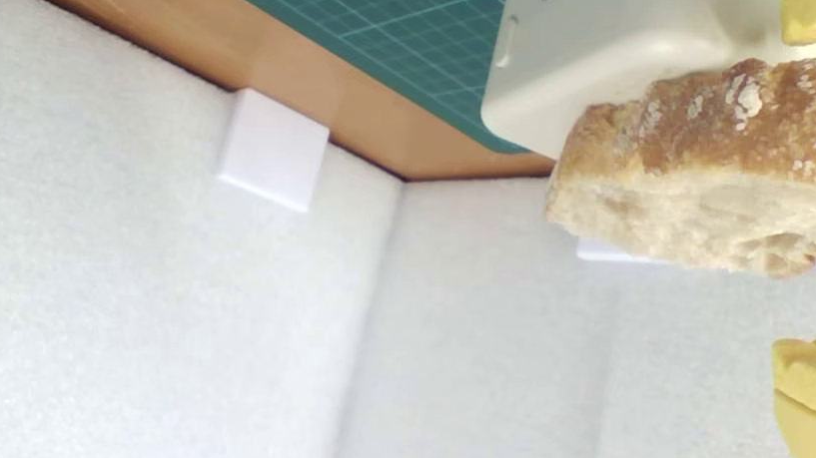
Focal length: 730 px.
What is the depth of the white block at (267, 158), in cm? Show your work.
True size ≈ 6.7 cm
Edge pixels: (254, 192), (289, 108)
Size in pixels = sqrt((289 - 254)^2 + (192 - 108)^2) = 91 px
Distance from the camera = focal length * true size / size in pixels = 730 * 6.7 / 91 = 53.7 cm
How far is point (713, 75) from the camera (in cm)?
21.4
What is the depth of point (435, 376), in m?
0.54
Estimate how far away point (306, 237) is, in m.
0.57
